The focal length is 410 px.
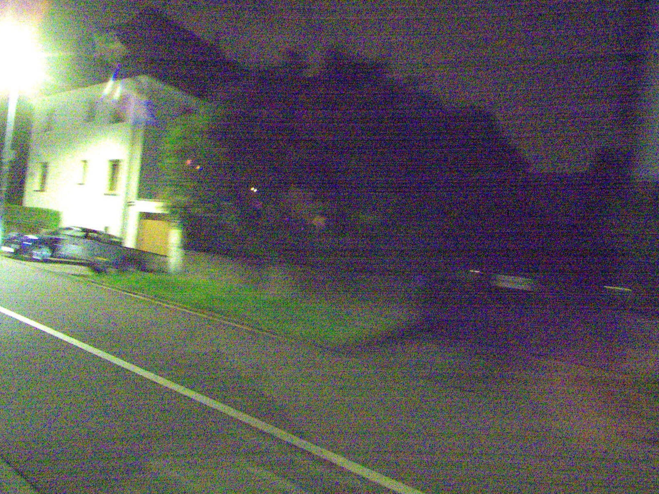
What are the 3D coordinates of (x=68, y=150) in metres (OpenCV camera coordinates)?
(-12.35, -4.43, 20.09)

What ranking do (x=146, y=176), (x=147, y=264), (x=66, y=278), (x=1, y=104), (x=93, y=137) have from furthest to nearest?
(x=1, y=104) → (x=93, y=137) → (x=146, y=176) → (x=147, y=264) → (x=66, y=278)

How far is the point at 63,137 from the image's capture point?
2052cm

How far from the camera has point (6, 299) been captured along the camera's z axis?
23.0 ft

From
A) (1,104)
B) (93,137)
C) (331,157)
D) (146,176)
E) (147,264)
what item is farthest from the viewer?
(1,104)

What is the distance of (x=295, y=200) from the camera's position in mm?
9344

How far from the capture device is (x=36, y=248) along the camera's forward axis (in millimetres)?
12650

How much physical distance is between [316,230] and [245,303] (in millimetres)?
2084

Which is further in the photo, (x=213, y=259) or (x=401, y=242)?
(x=213, y=259)

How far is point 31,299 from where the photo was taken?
23.5ft

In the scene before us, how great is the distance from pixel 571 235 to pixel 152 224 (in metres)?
17.4

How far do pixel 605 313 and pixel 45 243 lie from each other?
51.9 ft

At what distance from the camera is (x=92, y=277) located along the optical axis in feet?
32.1

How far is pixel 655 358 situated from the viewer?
5608 millimetres

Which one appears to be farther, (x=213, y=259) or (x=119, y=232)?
(x=119, y=232)

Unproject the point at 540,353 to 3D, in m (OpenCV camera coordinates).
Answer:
(3.47, 1.68, 6.48)

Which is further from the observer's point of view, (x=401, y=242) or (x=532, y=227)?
(x=532, y=227)

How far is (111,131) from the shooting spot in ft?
59.1

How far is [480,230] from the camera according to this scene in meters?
12.3

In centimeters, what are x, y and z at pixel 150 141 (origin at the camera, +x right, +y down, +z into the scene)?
(-730, -413, 1709)

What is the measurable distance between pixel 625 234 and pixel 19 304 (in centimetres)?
958

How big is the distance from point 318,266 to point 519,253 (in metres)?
12.9

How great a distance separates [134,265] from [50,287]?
2721 millimetres
